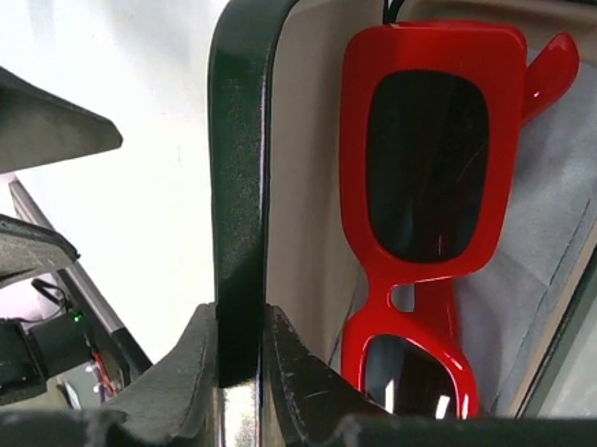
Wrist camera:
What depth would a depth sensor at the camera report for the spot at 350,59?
5.6 inches.
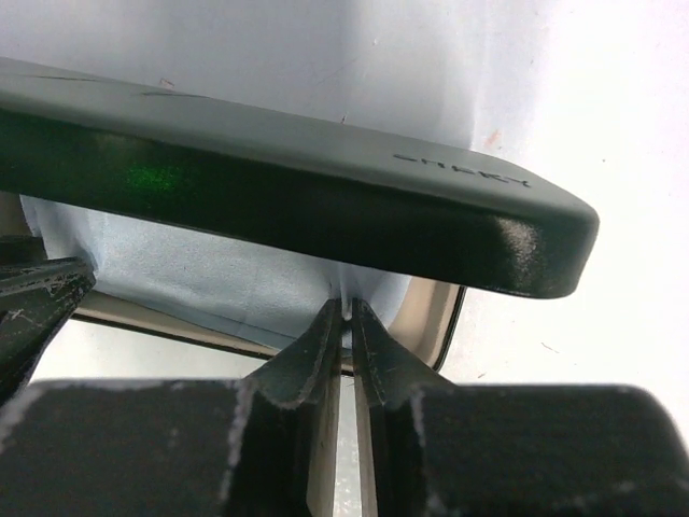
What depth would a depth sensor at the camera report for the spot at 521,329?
6.0 inches.
